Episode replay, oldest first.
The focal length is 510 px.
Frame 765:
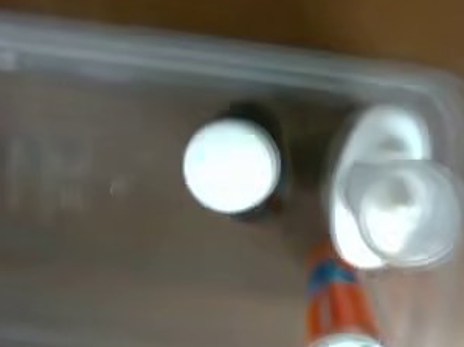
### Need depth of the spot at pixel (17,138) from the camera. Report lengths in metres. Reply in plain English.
Estimated at 0.301 m.

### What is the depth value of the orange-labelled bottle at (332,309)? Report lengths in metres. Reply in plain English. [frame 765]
Approximately 0.180 m.

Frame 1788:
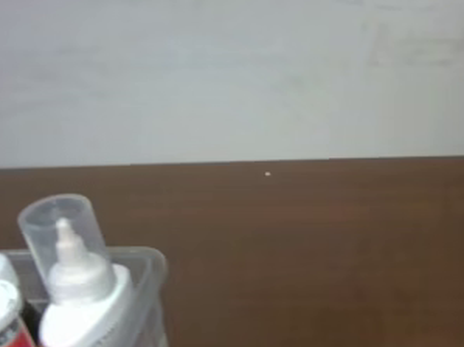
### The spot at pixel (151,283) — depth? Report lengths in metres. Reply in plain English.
I'd say 0.267 m.

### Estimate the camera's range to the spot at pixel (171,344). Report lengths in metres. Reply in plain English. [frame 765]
It's 0.299 m away.

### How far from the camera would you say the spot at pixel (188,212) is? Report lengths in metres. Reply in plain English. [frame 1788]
Estimated at 0.541 m.

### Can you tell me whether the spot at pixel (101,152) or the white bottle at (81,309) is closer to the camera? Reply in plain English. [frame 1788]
The white bottle at (81,309), it seems.

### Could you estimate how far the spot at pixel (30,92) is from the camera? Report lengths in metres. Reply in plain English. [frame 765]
Looks like 0.298 m.

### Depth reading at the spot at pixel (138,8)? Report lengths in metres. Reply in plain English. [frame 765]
Somewhere near 0.285 m.

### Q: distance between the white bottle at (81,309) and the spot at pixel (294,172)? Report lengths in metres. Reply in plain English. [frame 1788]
I get 0.379 m.

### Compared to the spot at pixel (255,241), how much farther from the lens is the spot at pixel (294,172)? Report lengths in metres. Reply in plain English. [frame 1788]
The spot at pixel (294,172) is farther by 0.126 m.

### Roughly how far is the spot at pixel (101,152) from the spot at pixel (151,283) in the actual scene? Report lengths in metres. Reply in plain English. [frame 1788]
Close to 0.455 m.

